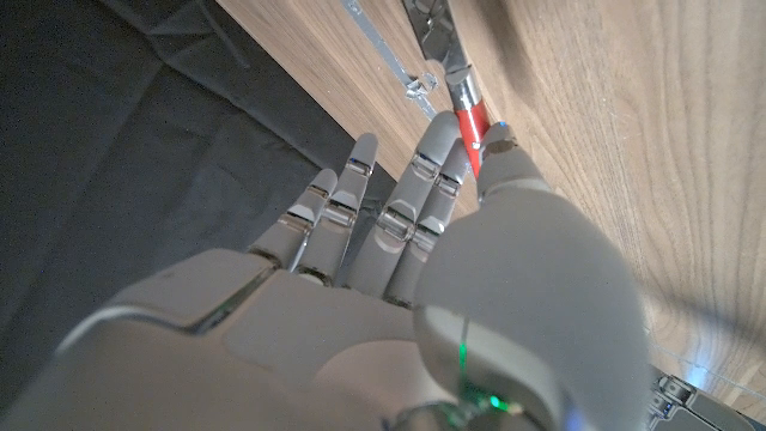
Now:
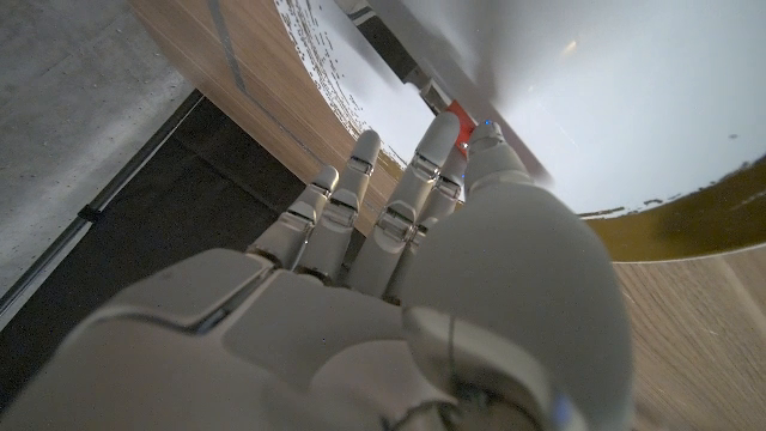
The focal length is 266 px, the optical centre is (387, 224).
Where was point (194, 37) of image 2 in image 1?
out of view
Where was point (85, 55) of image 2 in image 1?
out of view
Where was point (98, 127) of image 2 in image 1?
out of view
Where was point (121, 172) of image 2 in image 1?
out of view
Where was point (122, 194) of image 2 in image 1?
out of view
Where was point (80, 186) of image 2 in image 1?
out of view
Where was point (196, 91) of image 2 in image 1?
out of view
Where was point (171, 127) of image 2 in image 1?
out of view
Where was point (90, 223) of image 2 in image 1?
out of view
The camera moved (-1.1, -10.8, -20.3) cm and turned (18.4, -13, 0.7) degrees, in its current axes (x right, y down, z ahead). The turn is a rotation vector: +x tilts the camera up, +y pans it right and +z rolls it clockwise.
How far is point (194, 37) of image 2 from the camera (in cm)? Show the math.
Match in image 1: out of view, so can't triangulate
Depth by eye ≈ 34.2 cm
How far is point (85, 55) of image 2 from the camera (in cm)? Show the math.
Match in image 1: out of view, so can't triangulate
Depth by eye ≈ 41.8 cm
